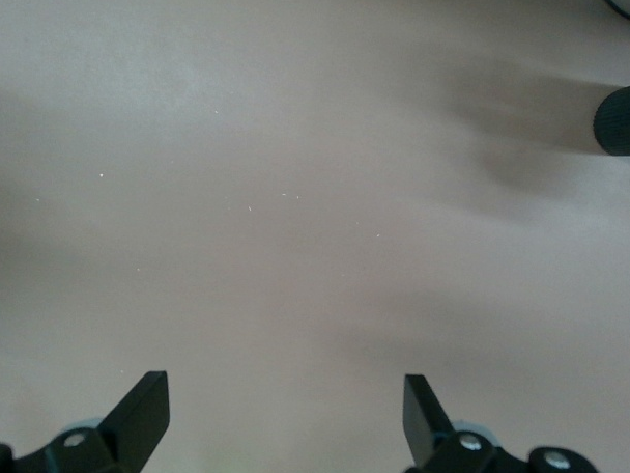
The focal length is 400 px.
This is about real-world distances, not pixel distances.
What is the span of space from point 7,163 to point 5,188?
3.7 cm

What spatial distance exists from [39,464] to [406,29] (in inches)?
23.44

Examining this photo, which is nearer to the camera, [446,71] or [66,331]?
[446,71]

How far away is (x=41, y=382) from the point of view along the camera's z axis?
636 millimetres

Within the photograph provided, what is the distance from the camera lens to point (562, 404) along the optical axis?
0.644 metres

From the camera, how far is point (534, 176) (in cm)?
58.2

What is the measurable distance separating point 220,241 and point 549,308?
0.517 meters

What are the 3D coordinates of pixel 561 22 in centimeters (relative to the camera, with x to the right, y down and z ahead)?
(33.8, -29.4, 54.6)

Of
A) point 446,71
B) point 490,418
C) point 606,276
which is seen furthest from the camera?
point 490,418

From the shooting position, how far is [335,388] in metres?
0.639

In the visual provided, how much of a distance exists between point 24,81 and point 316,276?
49.7 centimetres

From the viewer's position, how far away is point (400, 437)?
2.142 ft

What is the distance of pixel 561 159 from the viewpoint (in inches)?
22.74

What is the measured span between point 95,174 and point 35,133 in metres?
0.100

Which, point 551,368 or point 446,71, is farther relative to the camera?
point 551,368

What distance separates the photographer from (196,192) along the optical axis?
58.6cm

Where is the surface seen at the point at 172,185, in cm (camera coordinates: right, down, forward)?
(-20.7, -7.5, 58.4)

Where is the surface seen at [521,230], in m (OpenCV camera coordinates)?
(0.309, -0.009, 0.596)

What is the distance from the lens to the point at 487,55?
554 millimetres

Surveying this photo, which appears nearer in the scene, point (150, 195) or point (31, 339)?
point (150, 195)

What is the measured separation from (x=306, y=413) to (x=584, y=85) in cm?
64.3

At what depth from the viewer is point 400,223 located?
59.3 centimetres

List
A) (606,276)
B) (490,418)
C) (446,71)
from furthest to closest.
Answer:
(490,418)
(606,276)
(446,71)
